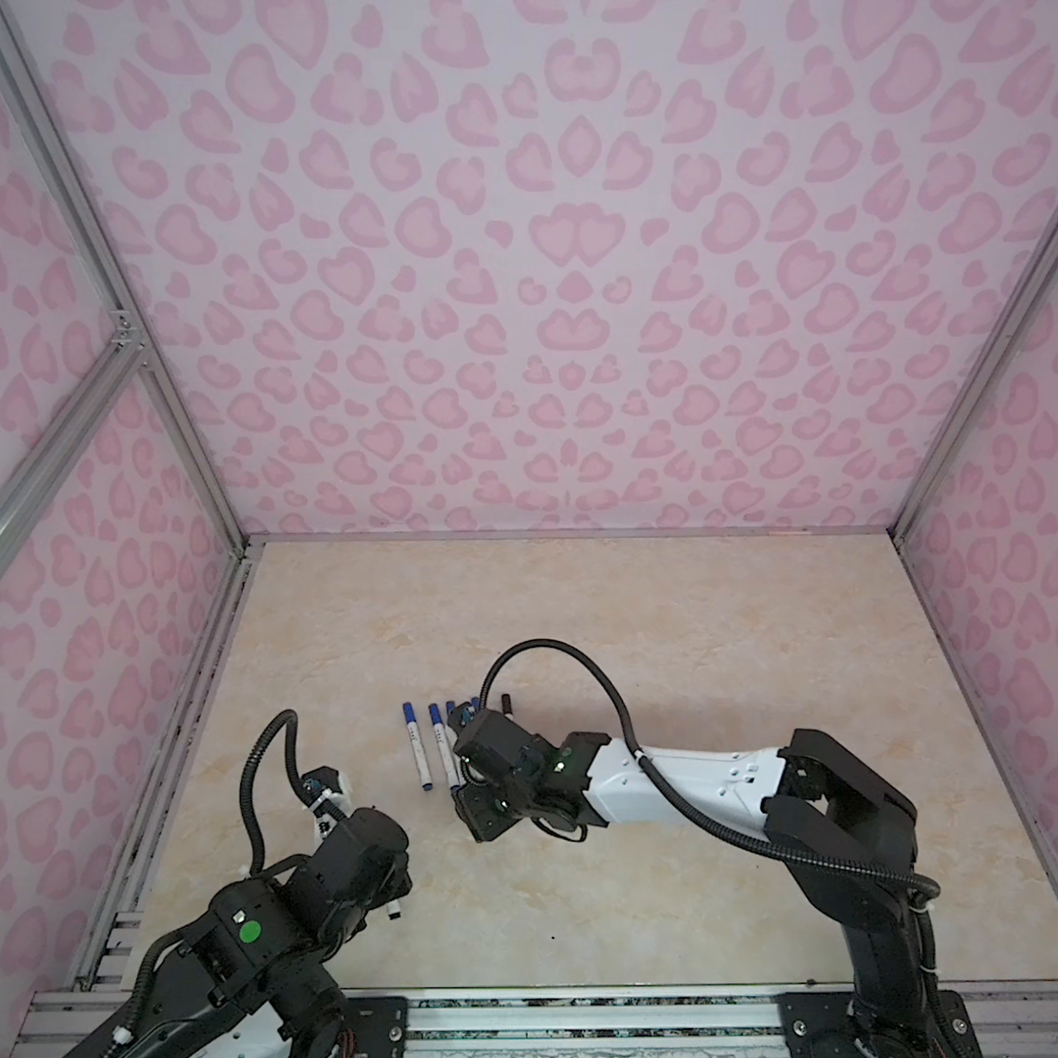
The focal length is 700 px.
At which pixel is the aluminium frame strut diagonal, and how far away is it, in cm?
(125, 355), 90.1 cm
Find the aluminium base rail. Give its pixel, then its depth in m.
(675, 1044), 0.745 m
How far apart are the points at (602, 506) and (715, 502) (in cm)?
19.8
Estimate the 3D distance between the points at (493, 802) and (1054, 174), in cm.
99.2
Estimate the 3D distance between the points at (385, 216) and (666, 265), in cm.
36.6
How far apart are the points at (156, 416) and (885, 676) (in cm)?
115.4
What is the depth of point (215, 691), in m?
1.047
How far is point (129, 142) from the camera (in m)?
0.798
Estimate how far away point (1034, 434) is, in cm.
95.3
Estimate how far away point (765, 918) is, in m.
0.828
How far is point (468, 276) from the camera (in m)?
0.926
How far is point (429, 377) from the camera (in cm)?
103.5
